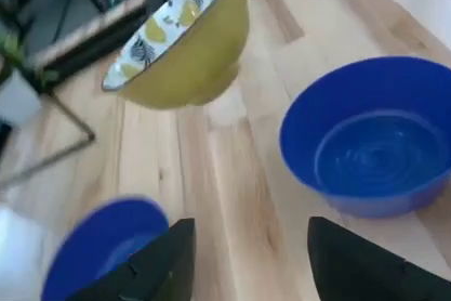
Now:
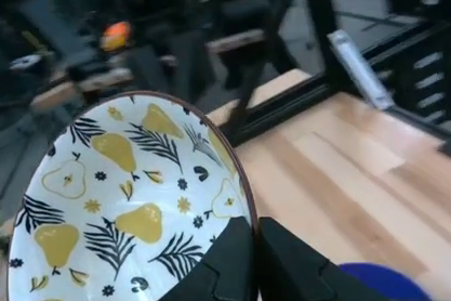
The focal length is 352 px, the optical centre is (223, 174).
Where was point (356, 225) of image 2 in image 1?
[397, 32]
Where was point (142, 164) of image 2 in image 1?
out of view
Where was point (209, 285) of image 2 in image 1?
on the gripper
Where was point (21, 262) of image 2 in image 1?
moved
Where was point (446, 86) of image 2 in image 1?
out of view
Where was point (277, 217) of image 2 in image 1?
[304, 31]
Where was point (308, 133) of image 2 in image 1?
out of view
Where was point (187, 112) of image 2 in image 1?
moved
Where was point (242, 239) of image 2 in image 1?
on the gripper
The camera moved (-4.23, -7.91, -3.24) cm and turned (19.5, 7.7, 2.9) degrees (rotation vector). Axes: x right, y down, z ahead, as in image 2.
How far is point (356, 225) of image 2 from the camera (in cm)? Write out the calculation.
Same point in image 1: (397, 32)
Lens distortion: small
With the camera's turn undone = (397, 32) rotated by (-19.5, -7.7, -2.9) degrees = (328, 156)
Disparity in y = 156 − 225 = -69 px
Pixels from centre = 156 − 174 = -18 px
Depth = (focal length × move down − pixels from centre × move ahead) ÷ disparity = (352 × (-7.91) − (-18) × (-3.24)) ÷ (-69) = (-2784.32 − 58.32) ÷ (-69) = -2842.64 ÷ (-69) = 41.2 cm
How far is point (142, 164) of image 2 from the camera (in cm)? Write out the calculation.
Same point in image 1: out of view, so can't triangulate
Depth ≈ 15.5 cm
